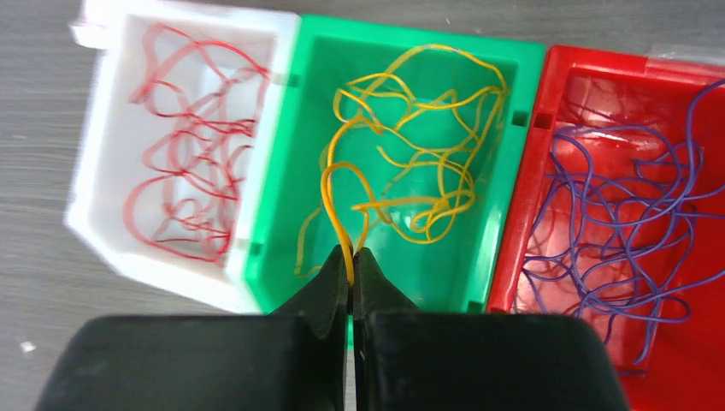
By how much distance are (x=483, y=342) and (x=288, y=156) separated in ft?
0.557

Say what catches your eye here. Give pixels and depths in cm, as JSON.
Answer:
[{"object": "white plastic bin", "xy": [92, 171], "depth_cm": 21.9}, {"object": "green plastic bin", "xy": [408, 43], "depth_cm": 17.7}, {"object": "red plastic bin", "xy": [521, 214], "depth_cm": 16.4}]

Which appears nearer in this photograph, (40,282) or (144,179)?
(144,179)

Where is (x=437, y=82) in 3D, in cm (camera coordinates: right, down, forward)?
(4.5, -7.1, 20.7)

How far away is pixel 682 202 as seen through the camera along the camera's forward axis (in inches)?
7.89

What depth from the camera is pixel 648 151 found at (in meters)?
0.217

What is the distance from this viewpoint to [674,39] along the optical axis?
220 mm

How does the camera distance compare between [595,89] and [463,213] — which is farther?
[463,213]

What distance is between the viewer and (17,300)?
12.94 inches

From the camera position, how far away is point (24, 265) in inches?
12.90

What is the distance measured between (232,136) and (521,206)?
20.7 centimetres

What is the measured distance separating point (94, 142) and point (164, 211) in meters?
0.072

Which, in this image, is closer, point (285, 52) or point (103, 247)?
point (285, 52)

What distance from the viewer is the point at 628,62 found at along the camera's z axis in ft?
0.510

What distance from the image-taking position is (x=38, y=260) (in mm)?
324

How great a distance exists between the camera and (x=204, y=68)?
26.8cm

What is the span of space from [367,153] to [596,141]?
143 millimetres

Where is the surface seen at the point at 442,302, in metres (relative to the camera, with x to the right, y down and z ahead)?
(0.056, 0.061, 0.245)
